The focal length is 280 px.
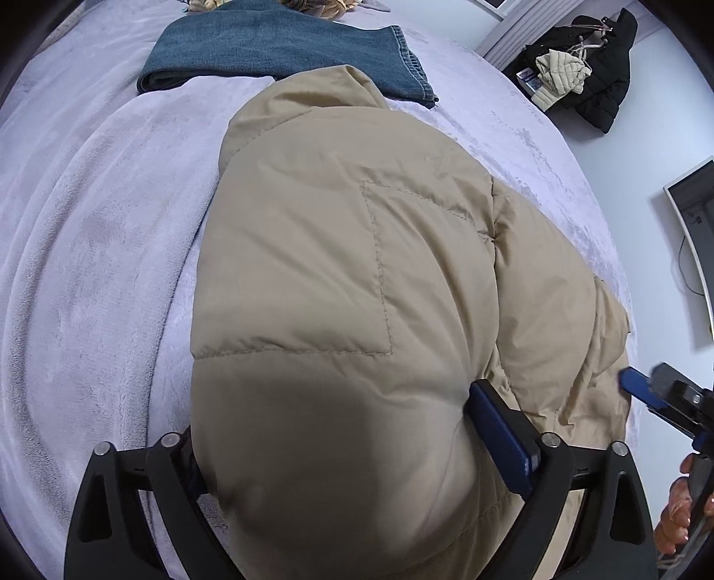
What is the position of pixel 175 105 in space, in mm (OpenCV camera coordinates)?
(-175, -189, 166)

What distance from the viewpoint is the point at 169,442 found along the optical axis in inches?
2.50

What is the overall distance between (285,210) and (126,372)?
13.3cm

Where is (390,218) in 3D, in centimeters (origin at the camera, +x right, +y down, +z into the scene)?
(1.0, -2.8, 8.5)

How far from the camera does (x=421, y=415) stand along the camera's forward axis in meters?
0.073

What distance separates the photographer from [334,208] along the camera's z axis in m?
0.082

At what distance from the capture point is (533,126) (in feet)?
1.891

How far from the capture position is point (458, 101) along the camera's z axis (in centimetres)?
40.4

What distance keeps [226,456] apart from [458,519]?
84 mm

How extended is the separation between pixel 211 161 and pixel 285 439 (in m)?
0.213

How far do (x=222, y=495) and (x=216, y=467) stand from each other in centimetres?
1.0

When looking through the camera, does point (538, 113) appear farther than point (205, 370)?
Yes

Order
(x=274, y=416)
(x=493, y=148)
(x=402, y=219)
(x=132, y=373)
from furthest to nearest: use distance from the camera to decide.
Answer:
(x=493, y=148)
(x=132, y=373)
(x=402, y=219)
(x=274, y=416)

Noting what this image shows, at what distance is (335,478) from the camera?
6.2 cm

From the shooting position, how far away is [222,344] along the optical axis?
2.84 inches

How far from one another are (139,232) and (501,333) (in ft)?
0.720

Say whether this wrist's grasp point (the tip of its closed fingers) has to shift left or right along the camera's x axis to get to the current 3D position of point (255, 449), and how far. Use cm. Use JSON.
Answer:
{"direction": "left", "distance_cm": 2.7}

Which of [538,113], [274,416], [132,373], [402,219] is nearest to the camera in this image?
[274,416]

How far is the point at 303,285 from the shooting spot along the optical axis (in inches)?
2.90

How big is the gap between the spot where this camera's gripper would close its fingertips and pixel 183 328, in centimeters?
11.0

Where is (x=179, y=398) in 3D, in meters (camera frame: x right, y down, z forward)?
(-0.102, 0.053, 0.127)

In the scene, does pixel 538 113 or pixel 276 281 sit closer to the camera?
pixel 276 281

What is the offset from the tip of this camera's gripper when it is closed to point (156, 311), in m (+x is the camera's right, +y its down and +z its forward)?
(-0.123, -0.031, 0.005)

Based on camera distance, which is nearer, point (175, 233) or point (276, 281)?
point (276, 281)

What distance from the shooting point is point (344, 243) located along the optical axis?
79mm

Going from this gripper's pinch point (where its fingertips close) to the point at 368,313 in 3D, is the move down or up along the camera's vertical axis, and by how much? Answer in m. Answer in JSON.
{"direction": "up", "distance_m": 0.032}
